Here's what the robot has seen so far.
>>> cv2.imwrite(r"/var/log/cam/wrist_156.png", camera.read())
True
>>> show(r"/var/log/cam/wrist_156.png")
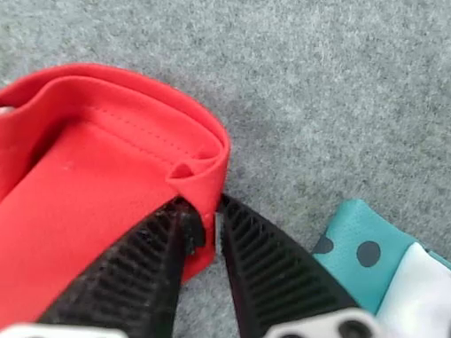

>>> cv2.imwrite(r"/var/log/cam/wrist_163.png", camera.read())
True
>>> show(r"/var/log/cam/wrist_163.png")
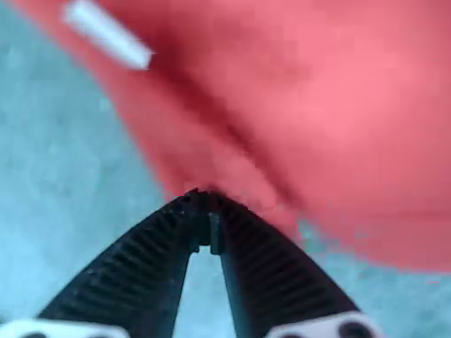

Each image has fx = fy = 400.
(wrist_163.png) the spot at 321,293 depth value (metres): 0.091
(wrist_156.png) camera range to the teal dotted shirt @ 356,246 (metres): 0.146
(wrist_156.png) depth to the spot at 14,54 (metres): 0.138
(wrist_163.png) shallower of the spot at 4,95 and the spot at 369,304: spot at 4,95
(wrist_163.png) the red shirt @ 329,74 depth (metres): 0.106
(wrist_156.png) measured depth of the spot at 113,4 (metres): 0.142
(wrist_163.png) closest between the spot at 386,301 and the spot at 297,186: spot at 297,186
